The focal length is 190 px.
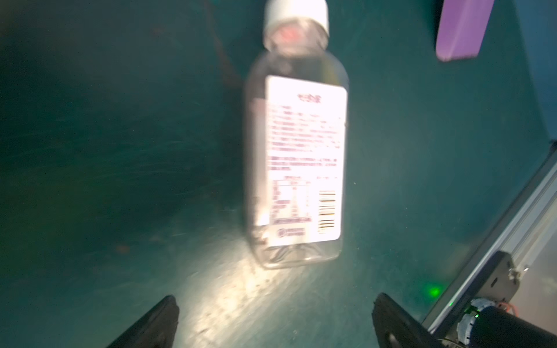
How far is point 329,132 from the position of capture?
0.125 meters

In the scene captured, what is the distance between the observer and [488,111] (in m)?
0.233

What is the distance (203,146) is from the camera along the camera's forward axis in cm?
13.9

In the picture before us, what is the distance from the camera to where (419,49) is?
19.1 cm

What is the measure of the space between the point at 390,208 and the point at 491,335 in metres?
0.205

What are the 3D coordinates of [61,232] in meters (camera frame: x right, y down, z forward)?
(-0.129, 0.023, 0.118)

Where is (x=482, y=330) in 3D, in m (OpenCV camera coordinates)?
(0.254, 0.159, 0.237)

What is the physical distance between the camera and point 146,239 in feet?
0.436

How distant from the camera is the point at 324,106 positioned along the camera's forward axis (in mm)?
123

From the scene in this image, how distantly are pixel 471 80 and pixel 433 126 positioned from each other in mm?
74

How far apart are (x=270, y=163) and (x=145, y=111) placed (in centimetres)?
8.8

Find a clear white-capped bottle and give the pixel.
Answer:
[296, 162]

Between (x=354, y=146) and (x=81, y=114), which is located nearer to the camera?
(x=81, y=114)

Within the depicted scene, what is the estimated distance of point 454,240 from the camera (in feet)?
0.778

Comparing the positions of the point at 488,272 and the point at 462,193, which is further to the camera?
the point at 488,272

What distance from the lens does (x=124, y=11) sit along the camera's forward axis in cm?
11.8

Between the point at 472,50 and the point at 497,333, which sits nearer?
the point at 472,50

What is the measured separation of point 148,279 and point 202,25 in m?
0.166
